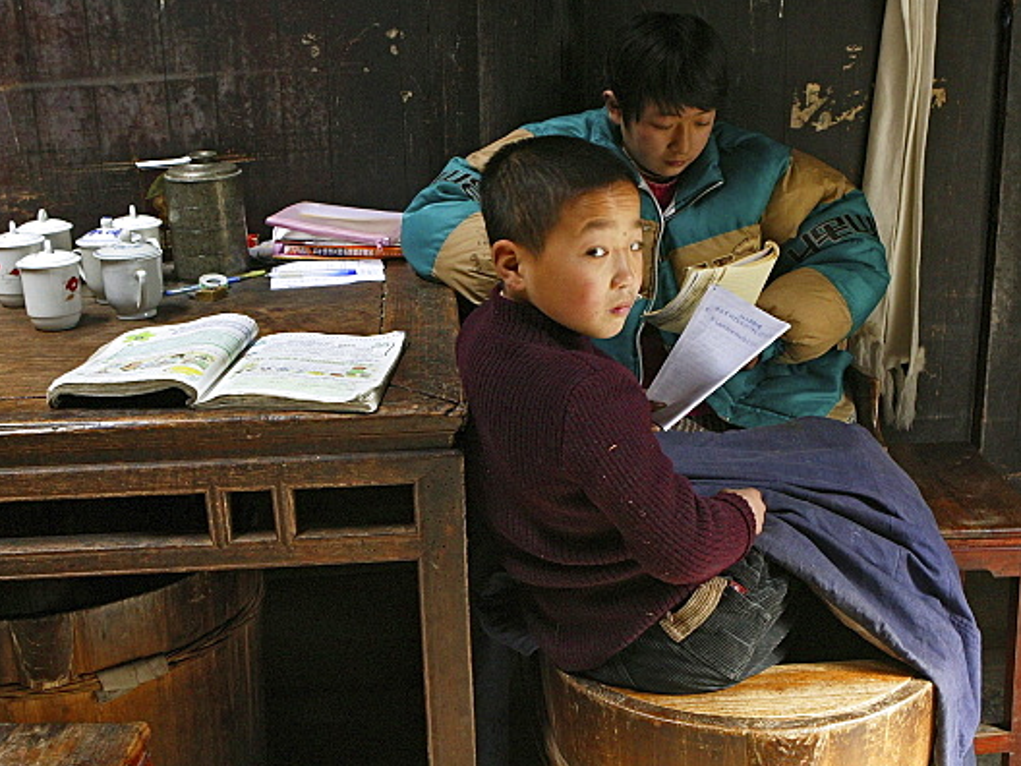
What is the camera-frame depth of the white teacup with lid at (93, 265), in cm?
258.4
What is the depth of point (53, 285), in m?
2.373
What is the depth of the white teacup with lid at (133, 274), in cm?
241.6
